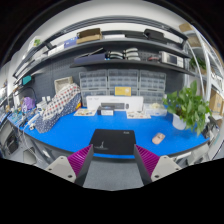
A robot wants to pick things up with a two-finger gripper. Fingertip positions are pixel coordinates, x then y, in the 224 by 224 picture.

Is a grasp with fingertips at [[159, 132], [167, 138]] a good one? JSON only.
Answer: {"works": false, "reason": "slips"}

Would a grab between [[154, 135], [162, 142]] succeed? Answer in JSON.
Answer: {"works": true}

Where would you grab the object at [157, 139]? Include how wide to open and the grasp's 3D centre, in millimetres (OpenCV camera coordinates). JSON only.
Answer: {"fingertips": [[154, 135], [163, 141]], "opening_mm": 74, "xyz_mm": [286, 164, 465]}

